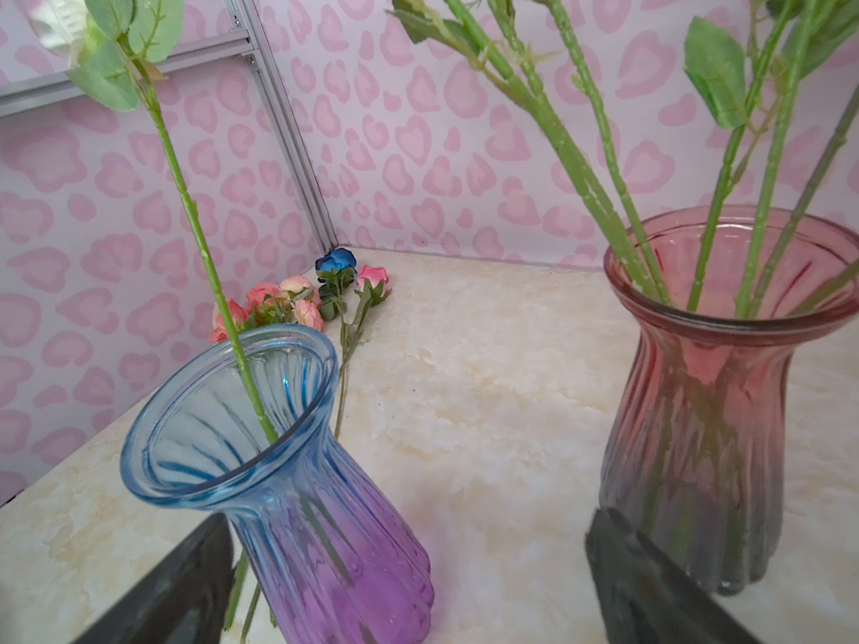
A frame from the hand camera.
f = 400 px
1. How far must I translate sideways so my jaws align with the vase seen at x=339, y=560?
Maybe 3.8 cm left.
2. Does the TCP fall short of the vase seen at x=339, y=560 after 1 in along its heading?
yep
